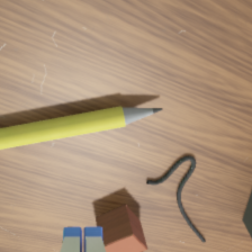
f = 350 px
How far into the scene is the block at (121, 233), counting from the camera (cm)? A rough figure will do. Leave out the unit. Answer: 27
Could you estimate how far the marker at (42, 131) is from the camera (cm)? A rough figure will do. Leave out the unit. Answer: 21
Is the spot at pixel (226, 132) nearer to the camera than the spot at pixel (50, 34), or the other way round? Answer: spot at pixel (50, 34)
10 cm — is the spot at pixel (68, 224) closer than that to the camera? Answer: No.
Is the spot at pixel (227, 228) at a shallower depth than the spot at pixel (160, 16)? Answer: No.
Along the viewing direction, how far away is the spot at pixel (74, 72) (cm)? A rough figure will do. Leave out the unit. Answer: 20
